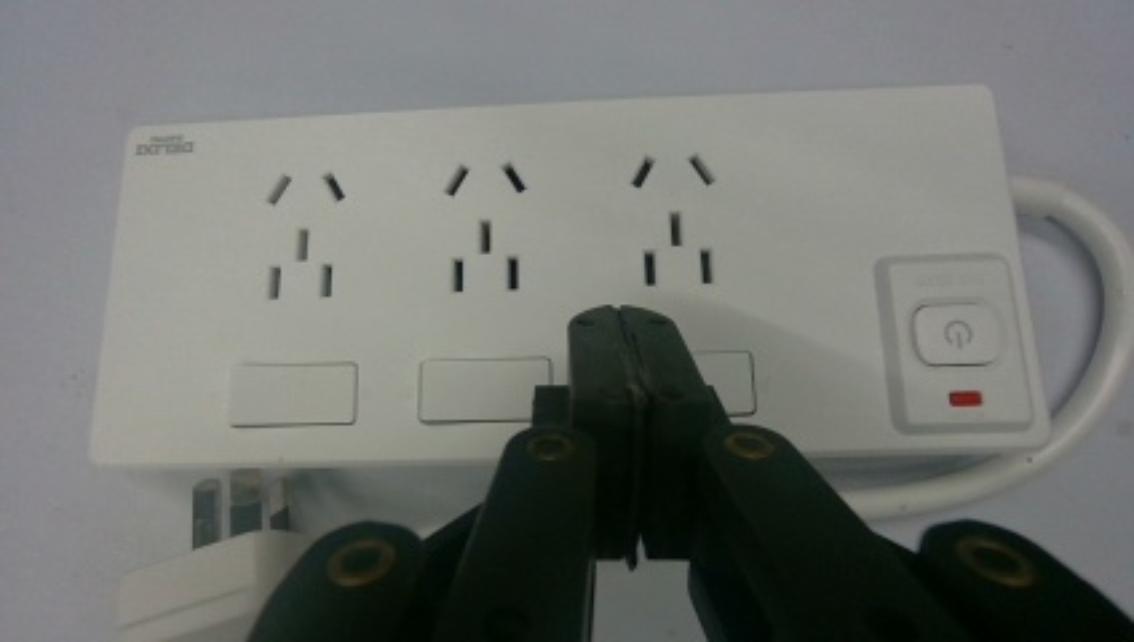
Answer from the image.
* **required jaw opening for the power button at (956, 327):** 2 centimeters
